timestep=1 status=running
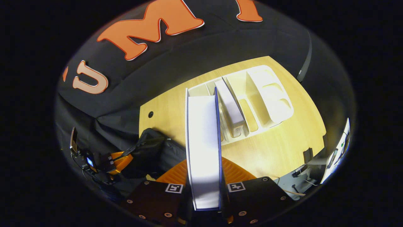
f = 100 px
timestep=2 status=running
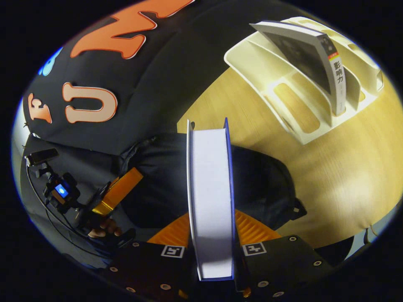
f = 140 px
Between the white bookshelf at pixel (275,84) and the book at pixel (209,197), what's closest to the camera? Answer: the book
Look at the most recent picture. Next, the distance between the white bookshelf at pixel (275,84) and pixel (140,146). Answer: 39.6 centimetres
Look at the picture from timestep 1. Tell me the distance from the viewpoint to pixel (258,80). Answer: 30.6 centimetres
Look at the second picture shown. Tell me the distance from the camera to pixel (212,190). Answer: 11.2 centimetres
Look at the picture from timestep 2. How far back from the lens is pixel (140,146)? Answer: 19.2 centimetres
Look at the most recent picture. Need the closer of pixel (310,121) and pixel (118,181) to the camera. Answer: pixel (118,181)
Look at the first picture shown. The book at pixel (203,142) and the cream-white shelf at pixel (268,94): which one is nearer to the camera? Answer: the book
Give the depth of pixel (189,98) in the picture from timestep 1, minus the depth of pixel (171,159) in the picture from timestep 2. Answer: -8.8 centimetres
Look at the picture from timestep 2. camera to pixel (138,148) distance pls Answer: 19.2 centimetres
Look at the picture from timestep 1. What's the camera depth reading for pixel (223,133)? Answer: 44.5 centimetres
